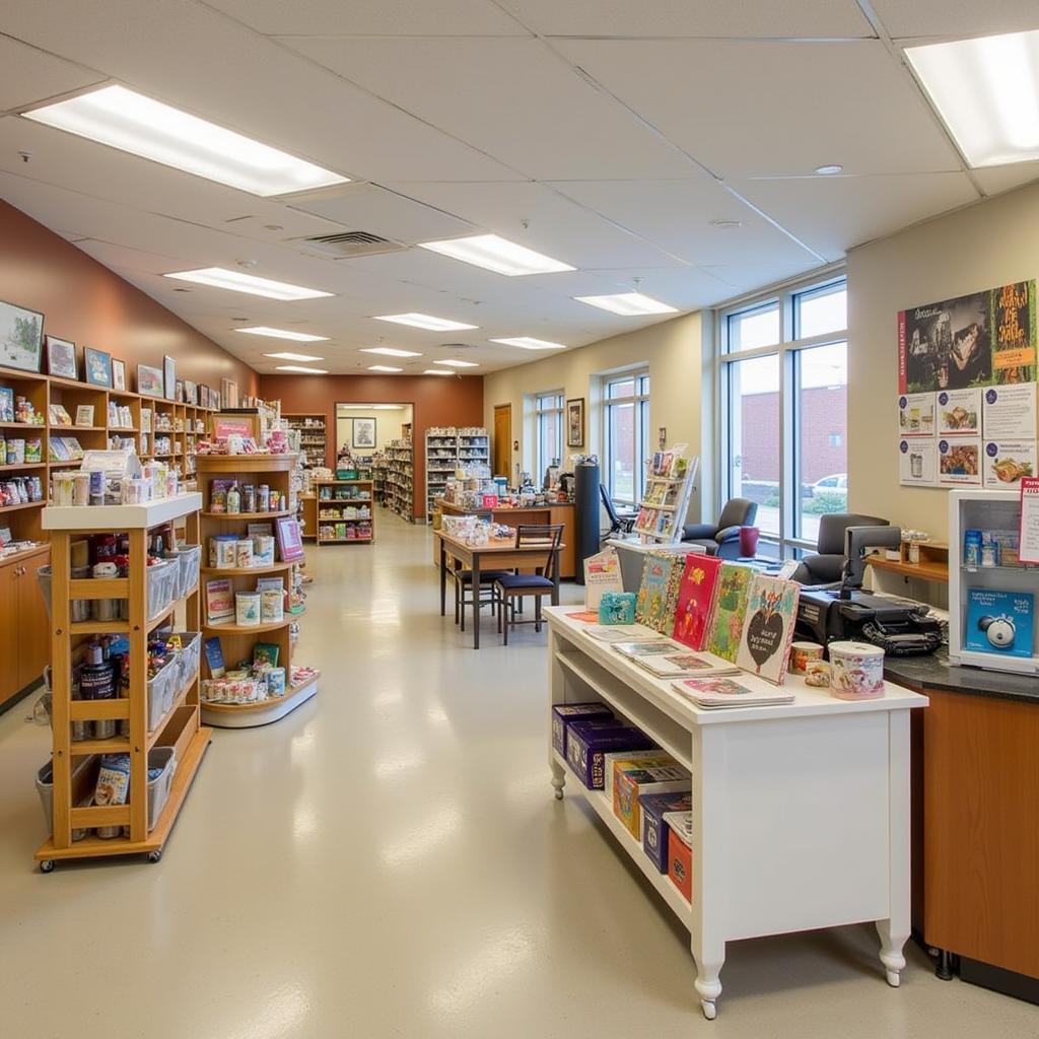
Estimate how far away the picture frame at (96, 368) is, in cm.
652.0
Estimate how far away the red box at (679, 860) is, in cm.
243.6
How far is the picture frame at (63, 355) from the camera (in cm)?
580.5
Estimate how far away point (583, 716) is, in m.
3.63
